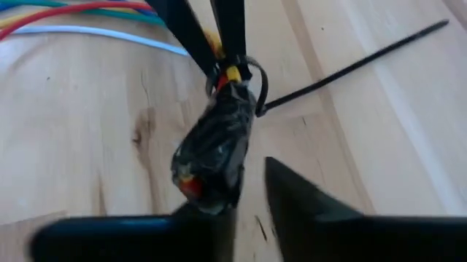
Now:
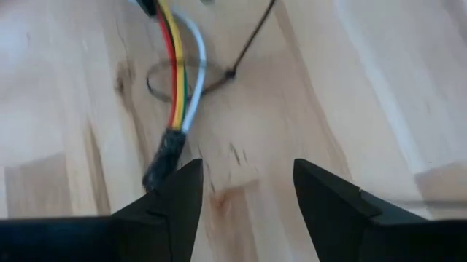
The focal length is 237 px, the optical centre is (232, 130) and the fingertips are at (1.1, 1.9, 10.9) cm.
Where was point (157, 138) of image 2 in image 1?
[172, 202]
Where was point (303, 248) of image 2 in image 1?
out of view
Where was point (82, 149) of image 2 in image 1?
[87, 208]
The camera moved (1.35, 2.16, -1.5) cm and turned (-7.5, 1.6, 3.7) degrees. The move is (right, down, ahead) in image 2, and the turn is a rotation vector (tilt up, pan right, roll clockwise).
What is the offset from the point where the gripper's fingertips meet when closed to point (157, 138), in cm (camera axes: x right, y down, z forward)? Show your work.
In image 1: (172, 202)
Lens distortion: small
Without the rotation = (172, 202) rotated by (7.5, -1.6, -3.7) degrees = (171, 173)
Parallax in y = 173 - 138 = 35 px
Pixels from centre = 173 - 130 = 43 px
Depth = (focal length * move down - pixels from centre * move ahead) / parallax = (237 * 2.16 - 43 * (-1.5)) / 35 = (511.92 - (-64.5)) / 35 = 576.42 / 35 = 16.5 cm
Right of the camera = (x - centre x) * depth / focal length = (157 - 232) * 16.5 / 237 = -5.2 cm
Down from the camera = (y - centre y) * depth / focal length = (138 - 130) * 16.5 / 237 = 0.6 cm
From the fingertips = (right, down, depth) - fingertips = (-5.2, 0.6, 16.5) - (1.1, 1.9, 10.9) = (-6.3, -1.3, 5.6) cm
Would closing now pinch that exact spot? no
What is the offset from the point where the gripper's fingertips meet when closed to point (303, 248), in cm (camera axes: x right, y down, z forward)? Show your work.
In image 1: out of view, so can't triangulate
Estimated depth ~ 14.3 cm
Right of the camera = (x - centre x) * depth / focal length = (303 - 232) * 14.3 / 237 = 4.3 cm
Down from the camera = (y - centre y) * depth / focal length = (248 - 130) * 14.3 / 237 = 7.1 cm
From the fingertips = (right, down, depth) - fingertips = (4.3, 7.1, 14.3) - (1.1, 1.9, 10.9) = (3.2, 5.2, 3.4) cm
Would closing now pinch that exact spot? no
